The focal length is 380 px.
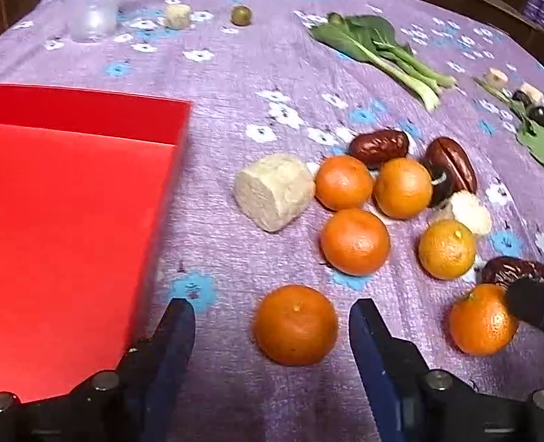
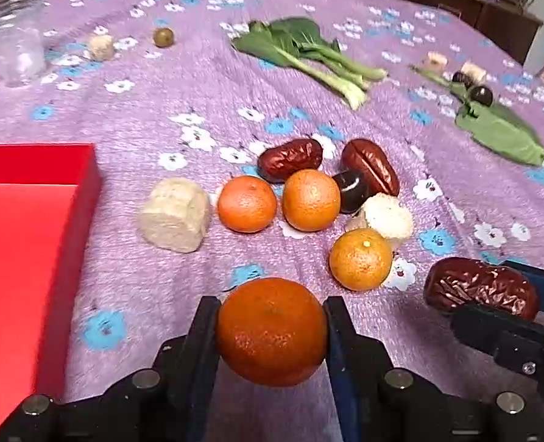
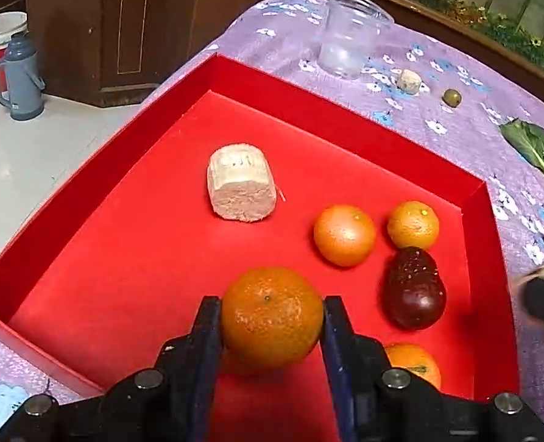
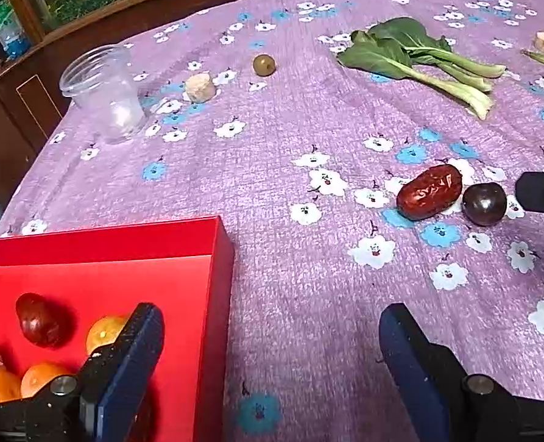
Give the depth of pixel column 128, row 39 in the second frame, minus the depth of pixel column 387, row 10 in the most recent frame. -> -6.2 cm.
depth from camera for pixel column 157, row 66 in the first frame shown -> 29.3 cm.
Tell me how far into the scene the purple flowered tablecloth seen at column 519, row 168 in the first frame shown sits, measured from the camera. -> 28.6 cm.
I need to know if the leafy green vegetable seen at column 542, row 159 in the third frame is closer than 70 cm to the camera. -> Yes.
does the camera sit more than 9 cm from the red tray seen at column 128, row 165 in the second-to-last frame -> Yes.
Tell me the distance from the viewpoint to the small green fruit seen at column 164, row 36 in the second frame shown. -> 36.4 cm.
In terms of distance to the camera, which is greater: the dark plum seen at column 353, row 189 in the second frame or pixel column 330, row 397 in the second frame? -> The dark plum seen at column 353, row 189 in the second frame.
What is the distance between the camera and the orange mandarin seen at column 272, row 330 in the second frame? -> 10.1 cm.
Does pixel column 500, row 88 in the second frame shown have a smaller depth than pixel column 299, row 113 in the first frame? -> No.
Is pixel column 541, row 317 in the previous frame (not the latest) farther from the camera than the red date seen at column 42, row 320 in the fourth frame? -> No.
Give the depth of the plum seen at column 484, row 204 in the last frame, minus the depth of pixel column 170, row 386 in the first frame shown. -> 10.5 cm.
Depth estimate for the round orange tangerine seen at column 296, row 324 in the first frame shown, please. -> 13.9 cm.
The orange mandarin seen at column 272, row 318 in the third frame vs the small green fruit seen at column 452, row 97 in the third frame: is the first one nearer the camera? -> Yes.
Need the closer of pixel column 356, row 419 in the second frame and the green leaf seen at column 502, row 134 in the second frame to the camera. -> Pixel column 356, row 419 in the second frame.
